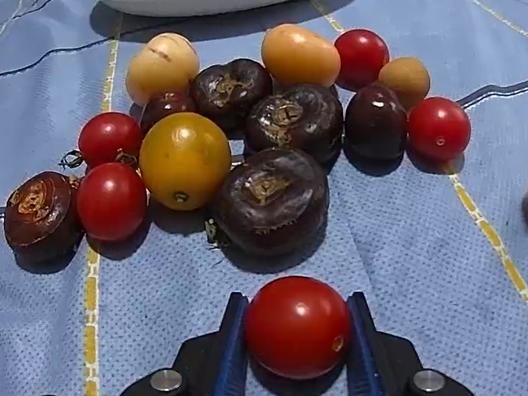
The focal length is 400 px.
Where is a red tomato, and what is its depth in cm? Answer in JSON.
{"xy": [297, 327], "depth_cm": 10.0}
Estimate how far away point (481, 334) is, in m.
0.122
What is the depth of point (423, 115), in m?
0.164
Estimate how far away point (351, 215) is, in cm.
15.8
